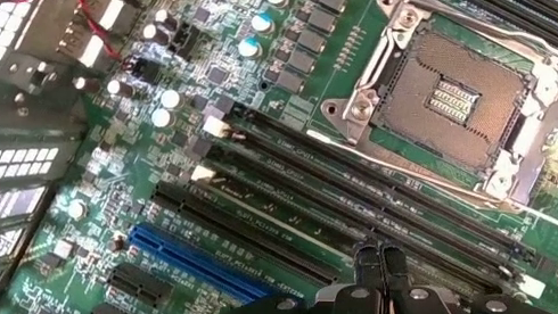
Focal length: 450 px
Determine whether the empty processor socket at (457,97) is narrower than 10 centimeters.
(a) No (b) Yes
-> b
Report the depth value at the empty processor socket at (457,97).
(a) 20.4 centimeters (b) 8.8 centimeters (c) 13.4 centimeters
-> a
